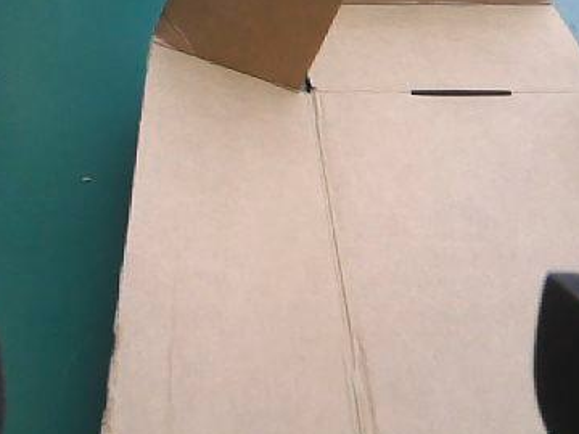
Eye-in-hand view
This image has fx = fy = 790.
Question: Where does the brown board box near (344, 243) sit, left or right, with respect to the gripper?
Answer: For the brown board box near (344, 243), it's right.

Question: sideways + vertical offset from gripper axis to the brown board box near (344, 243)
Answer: It's 4.1 cm to the right and 10.8 cm down in the gripper's frame.

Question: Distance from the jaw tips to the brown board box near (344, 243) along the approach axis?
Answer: Roughly 22.7 cm ahead of the tips.

